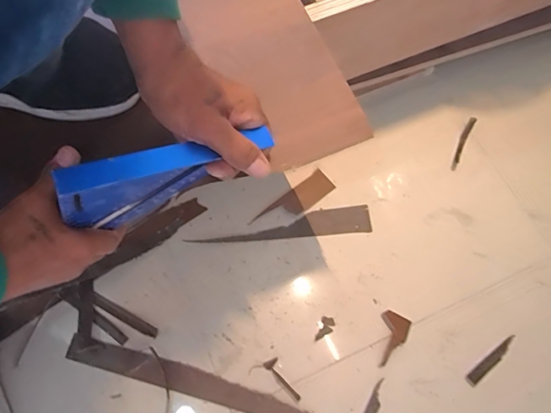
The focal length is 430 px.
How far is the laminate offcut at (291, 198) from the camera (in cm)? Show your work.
Endpoints: (248, 224), (320, 168)
True span: about 16.2 cm
Span in pixels = sqrt((320 - 248)^2 + (224 - 168)^2) = 91 px
Distance from the camera = focal length * true span / span in pixels = 430 * 16.2 / 91 = 76.5 cm
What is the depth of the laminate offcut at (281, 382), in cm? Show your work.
Endpoints: (265, 361), (300, 399)
True span: about 8.0 cm
Span in pixels = sqrt((300 - 265)^2 + (399 - 361)^2) = 52 px
Distance from the camera = focal length * true span / span in pixels = 430 * 8.0 / 52 = 66.2 cm
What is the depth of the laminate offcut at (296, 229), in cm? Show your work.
Endpoints: (184, 240), (371, 225)
True span: about 33.2 cm
Span in pixels = sqrt((371 - 184)^2 + (240 - 225)^2) = 188 px
Distance from the camera = focal length * true span / span in pixels = 430 * 33.2 / 188 = 75.9 cm
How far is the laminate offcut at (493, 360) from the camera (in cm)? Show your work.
Endpoints: (515, 336), (468, 383)
True span: about 10.5 cm
Span in pixels = sqrt((515 - 468)^2 + (383 - 336)^2) = 66 px
Distance from the camera = focal length * true span / span in pixels = 430 * 10.5 / 66 = 68.4 cm
